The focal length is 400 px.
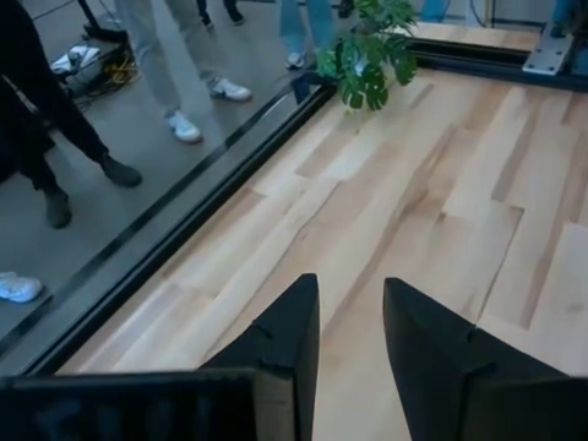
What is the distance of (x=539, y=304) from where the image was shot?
37.7 centimetres

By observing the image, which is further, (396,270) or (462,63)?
(462,63)

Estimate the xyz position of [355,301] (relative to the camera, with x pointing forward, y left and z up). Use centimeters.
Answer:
(42.2, -6.7, -8.7)

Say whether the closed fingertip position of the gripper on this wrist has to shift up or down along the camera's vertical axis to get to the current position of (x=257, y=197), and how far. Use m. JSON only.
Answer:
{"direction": "up", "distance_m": 0.052}

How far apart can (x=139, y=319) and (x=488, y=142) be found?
0.513m

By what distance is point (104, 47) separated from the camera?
306.6 cm

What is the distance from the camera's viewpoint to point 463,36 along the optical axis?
0.758 m

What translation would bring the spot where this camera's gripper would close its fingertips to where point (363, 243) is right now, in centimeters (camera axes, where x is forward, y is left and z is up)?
(36.4, -6.7, -0.7)

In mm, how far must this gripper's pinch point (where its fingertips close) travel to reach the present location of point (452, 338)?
41

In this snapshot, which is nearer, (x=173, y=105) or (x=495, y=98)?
(x=495, y=98)

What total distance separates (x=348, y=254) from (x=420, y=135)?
24.2cm

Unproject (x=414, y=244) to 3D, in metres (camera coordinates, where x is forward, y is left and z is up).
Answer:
(0.456, -0.141, -0.028)

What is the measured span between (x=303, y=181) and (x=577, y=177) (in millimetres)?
355

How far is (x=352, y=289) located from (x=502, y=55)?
52.9 cm

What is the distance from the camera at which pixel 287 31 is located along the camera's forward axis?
258.1 centimetres

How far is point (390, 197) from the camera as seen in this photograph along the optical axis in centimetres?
51.4

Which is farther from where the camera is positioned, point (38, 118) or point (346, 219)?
point (38, 118)

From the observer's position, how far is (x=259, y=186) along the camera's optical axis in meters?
0.580

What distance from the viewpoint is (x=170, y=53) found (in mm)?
2309

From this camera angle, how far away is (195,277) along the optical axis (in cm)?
49.0

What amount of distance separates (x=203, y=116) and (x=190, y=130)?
0.246 meters

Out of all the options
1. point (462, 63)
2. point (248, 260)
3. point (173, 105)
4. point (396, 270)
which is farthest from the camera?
point (173, 105)

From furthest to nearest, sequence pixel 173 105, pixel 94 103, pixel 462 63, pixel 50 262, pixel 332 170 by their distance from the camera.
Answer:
pixel 94 103 → pixel 173 105 → pixel 50 262 → pixel 462 63 → pixel 332 170

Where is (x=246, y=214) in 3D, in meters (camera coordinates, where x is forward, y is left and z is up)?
(0.546, 0.063, 0.007)

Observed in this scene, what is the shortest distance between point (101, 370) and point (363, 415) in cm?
27.9

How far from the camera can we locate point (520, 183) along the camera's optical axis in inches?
19.15

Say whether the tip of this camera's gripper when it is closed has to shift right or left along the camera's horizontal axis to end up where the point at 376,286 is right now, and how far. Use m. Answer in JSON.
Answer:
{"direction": "right", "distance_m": 0.074}
